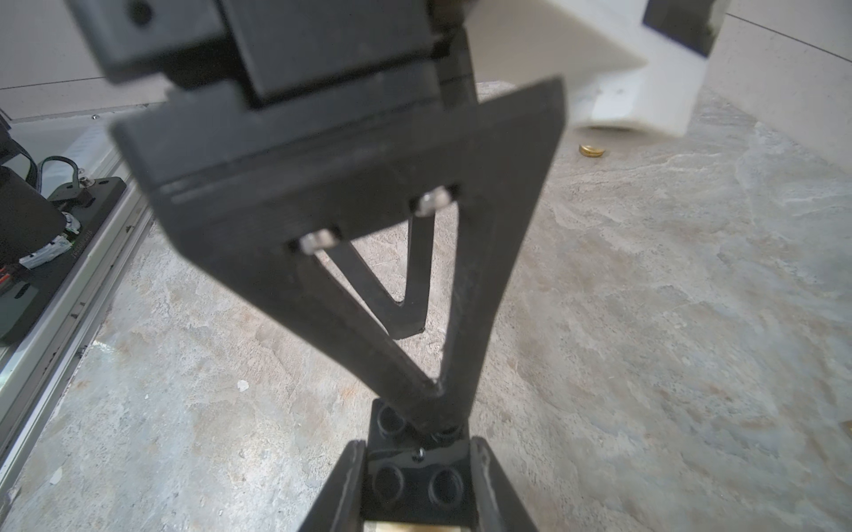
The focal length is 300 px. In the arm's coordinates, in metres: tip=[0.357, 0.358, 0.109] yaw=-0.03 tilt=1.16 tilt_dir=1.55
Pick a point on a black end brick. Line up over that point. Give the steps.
Black end brick: at (415, 481)
Going straight down, the gripper lands at: (414, 452)
Gap right in the picture ≈ 0.000 m
Gap up in the picture ≈ -0.009 m
Picture right, in the arm's axes = (cos(yaw), sin(yaw)) = (cos(-0.03), sin(-0.03)) = (1.000, -0.030)
Picture up, in the arm's axes = (-sin(yaw), cos(yaw)) = (0.030, 1.000)
Move = gap right · picture right + gap up · picture up = 0.000 · (1.000, -0.030) + (-0.009) · (0.030, 1.000) = (0.000, -0.009) m
New position = tip + move = (0.357, 0.358) + (0.000, -0.009) = (0.357, 0.349) m
Distance to move = √(0.000² + (-0.009)²) = 0.009 m
Already lined up (within 0.02 m)? 0.009 < 0.02, so yes
